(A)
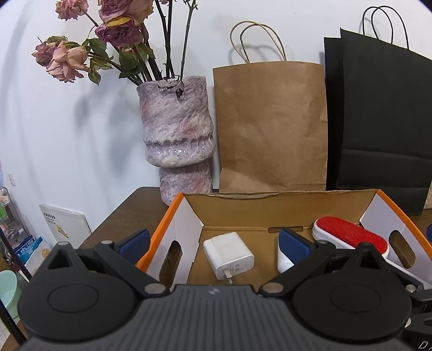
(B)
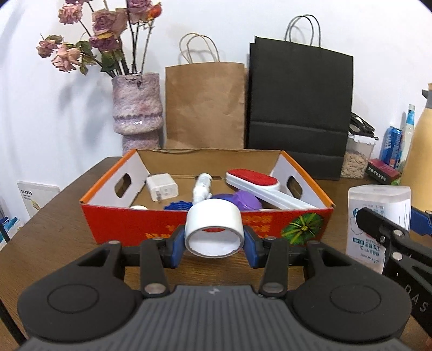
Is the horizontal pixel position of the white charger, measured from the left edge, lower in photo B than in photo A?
Yes
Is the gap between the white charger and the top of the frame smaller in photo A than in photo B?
No
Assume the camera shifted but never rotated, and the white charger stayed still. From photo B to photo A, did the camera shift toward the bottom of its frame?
No
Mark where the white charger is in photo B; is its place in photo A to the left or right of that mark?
Right
